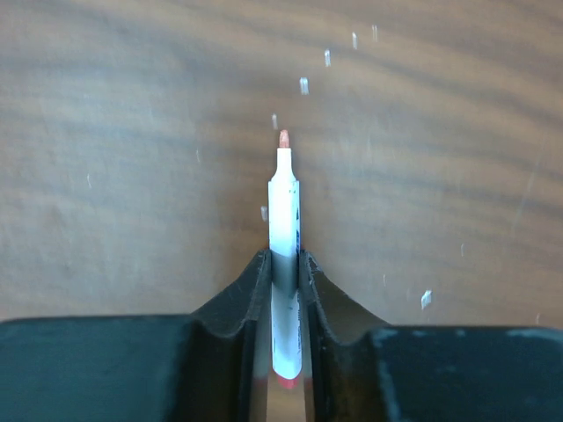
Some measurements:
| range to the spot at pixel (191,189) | 143 mm |
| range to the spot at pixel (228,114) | 138 mm |
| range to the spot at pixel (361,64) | 138 mm |
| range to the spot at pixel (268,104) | 139 mm |
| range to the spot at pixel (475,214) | 153 mm |
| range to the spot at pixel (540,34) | 140 mm |
